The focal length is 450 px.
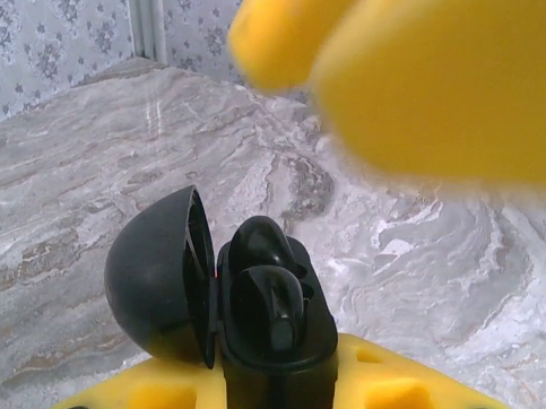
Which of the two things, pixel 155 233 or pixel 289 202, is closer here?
pixel 155 233

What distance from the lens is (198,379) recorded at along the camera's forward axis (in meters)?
0.07

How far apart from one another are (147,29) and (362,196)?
0.51 meters

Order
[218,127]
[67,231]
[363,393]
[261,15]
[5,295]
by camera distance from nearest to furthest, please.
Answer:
[363,393]
[261,15]
[5,295]
[67,231]
[218,127]

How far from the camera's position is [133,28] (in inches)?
29.59

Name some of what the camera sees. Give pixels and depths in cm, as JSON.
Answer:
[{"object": "black charging case", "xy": [284, 371], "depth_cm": 6.7}]

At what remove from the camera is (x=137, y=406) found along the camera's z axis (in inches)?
2.60

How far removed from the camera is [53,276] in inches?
14.84

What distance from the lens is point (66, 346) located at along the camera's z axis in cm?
32.8

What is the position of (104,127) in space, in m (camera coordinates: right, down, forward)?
(-0.216, -0.099, 0.564)

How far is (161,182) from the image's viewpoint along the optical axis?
486 mm

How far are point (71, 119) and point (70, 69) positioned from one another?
13.4 cm

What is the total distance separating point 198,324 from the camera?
69mm

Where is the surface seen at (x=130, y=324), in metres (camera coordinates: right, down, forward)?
(-0.022, 0.018, 0.068)

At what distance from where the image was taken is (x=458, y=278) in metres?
0.41

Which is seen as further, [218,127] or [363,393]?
[218,127]

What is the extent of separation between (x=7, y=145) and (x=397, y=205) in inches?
17.95

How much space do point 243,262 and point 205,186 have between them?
40.3 centimetres
